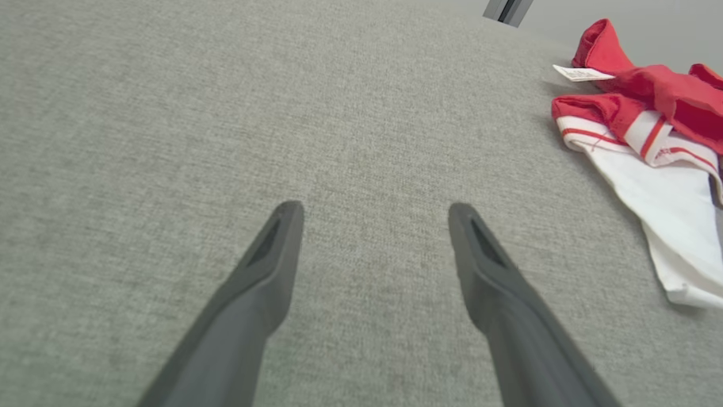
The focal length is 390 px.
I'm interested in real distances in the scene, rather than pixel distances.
Prompt: From the point at x=101, y=377, how far is the point at x=11, y=33?
Response: The distance is about 164 millimeters.

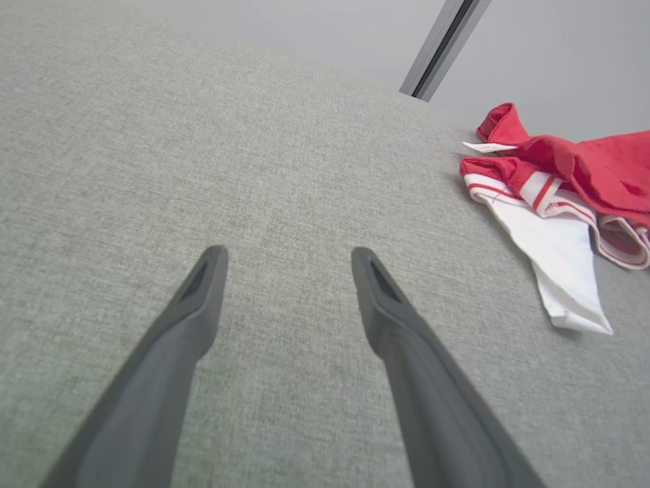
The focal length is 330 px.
Prompt: From the point at x=604, y=70, how far is the point at x=346, y=201?
Response: The distance is about 762 millimeters.

